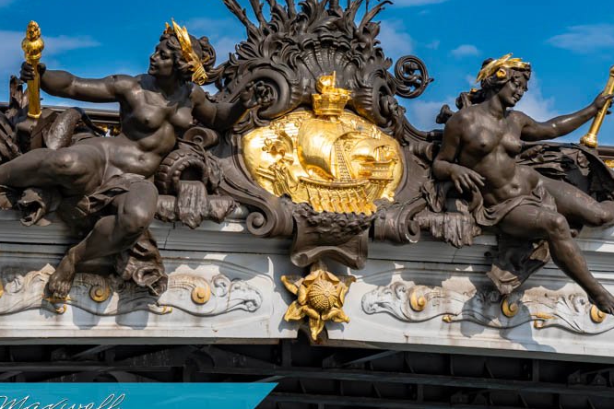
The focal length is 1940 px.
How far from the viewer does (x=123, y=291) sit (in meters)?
24.7

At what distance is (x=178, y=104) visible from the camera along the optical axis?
24.4 m

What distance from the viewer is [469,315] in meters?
26.4

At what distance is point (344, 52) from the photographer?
25755 millimetres

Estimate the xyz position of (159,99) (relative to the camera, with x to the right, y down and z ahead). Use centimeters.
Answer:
(-186, -131, 2424)

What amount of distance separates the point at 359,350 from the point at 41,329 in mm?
5661

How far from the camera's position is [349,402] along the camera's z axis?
30894 millimetres

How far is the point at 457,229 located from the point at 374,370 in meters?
4.13

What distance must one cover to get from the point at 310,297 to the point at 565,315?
12.8 feet

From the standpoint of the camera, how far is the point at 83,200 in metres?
23.7

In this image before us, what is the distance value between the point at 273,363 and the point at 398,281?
264 cm

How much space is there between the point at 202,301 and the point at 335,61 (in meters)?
3.66

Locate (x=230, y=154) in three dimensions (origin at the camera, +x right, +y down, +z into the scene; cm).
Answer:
(-100, -66, 2525)

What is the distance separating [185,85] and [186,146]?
82 cm

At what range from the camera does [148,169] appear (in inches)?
955

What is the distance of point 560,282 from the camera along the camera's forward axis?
26873 millimetres

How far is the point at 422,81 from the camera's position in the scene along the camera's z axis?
85.8 ft

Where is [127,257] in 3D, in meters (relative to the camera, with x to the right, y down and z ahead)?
(-2.25, 0.66, 24.24)
